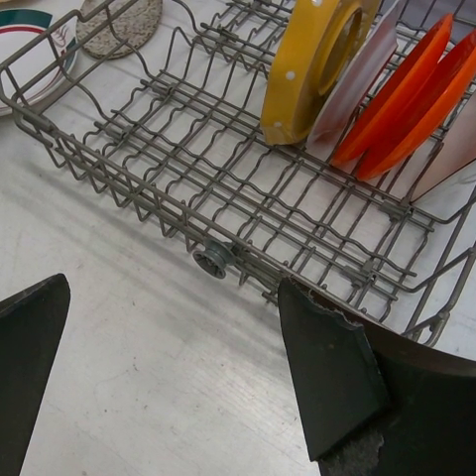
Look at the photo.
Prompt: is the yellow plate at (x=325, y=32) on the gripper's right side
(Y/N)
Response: Y

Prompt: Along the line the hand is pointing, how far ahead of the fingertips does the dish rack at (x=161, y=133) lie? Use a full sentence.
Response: In the gripper's forward direction, the gap from the tips to the dish rack at (x=161, y=133) measures 29.5 cm.

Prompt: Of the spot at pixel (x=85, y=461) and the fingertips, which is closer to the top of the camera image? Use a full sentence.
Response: The fingertips are nearer the top of the camera image than the spot at pixel (x=85, y=461).

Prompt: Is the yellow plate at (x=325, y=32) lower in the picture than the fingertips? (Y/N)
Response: N.

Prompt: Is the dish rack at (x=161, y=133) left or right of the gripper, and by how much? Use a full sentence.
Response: The left/right gap between the gripper fingers and the dish rack at (x=161, y=133) measures 2.7 cm to the left.

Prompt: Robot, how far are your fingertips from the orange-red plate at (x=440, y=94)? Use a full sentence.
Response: From the fingertips, the distance to the orange-red plate at (x=440, y=94) comes to 26.1 cm.

